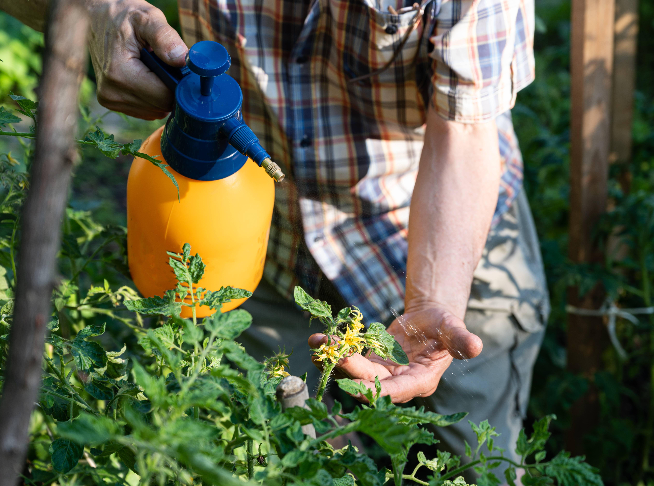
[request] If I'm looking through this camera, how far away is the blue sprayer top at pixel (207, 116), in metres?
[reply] 0.781
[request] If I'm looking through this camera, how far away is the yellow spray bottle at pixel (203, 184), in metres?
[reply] 0.815
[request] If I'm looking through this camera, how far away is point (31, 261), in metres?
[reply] 0.516
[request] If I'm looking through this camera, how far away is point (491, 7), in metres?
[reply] 0.996
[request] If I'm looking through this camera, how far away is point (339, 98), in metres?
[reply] 1.185
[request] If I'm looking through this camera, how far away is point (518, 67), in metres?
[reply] 1.065
